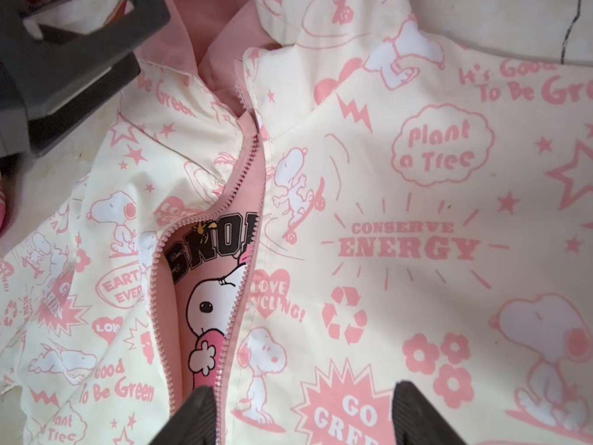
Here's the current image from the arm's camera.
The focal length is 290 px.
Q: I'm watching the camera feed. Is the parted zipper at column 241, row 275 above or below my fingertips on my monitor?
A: above
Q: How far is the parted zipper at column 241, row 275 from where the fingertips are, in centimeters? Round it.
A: 12
